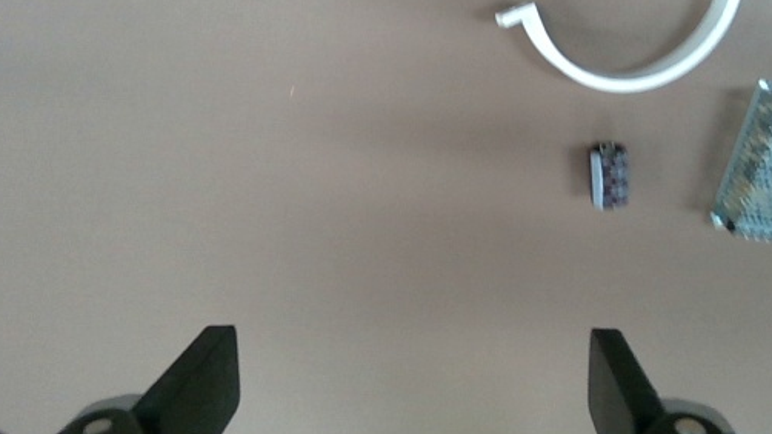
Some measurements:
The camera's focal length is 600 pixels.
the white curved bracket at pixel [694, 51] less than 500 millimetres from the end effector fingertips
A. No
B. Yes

B

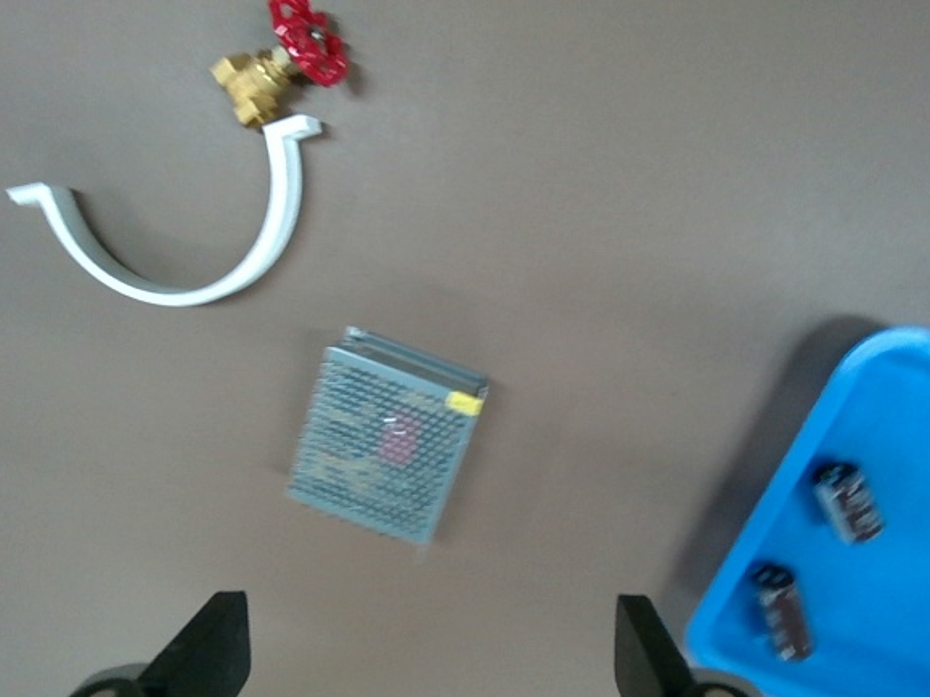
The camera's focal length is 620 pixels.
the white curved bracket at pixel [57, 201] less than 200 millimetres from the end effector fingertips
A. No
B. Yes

A

